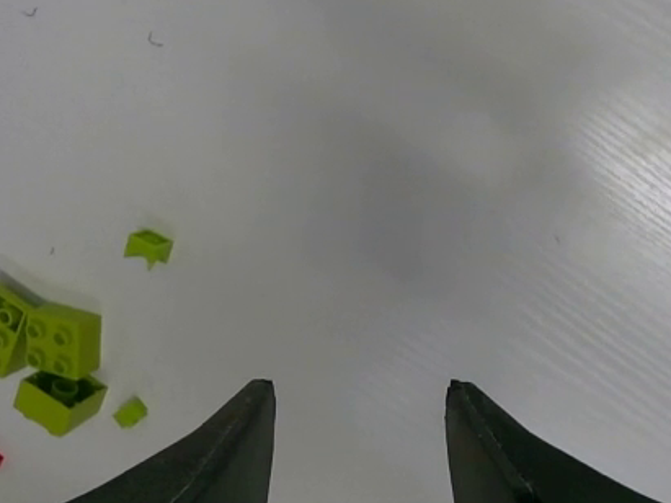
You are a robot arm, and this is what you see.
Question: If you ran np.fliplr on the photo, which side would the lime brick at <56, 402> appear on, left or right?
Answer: Right

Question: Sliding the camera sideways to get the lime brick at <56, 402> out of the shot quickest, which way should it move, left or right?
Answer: Right

